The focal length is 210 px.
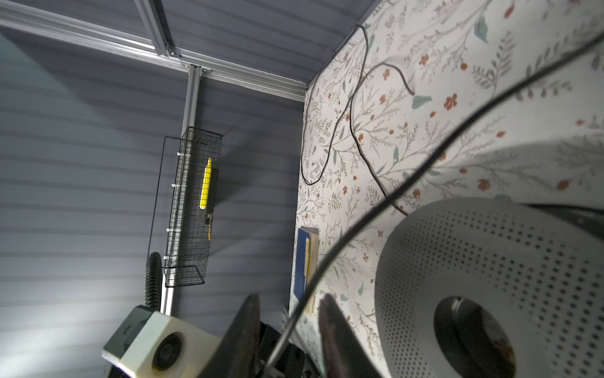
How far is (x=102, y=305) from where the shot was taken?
0.560 m

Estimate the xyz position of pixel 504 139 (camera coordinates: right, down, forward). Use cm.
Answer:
(19.1, -4.4, 21.2)

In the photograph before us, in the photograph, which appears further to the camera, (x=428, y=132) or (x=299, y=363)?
(x=428, y=132)

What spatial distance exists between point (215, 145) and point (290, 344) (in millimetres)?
603

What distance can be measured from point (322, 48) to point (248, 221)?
1.788 ft

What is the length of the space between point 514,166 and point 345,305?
33.5 cm

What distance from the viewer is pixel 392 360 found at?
0.225 meters

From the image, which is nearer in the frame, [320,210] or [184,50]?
[320,210]

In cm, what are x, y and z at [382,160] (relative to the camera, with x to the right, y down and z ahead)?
(13.2, -4.5, 36.2)

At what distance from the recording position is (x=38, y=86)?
0.522 metres

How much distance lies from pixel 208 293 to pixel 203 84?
0.629 m

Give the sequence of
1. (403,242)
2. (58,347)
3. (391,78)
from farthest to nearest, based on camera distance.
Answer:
(58,347)
(391,78)
(403,242)

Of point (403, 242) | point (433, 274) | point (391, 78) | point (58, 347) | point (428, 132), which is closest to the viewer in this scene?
point (433, 274)

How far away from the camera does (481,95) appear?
0.766 feet

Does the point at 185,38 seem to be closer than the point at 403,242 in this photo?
No

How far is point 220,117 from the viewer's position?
0.692m

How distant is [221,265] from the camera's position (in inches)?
26.79

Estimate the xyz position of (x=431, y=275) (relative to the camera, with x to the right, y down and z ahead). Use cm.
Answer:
(11.3, 7.1, 19.7)

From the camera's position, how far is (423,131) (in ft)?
0.962

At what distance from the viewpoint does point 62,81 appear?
1.774 feet

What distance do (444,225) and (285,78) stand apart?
709 millimetres

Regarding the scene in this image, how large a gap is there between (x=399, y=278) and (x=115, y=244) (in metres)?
0.718

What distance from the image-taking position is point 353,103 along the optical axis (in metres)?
0.457
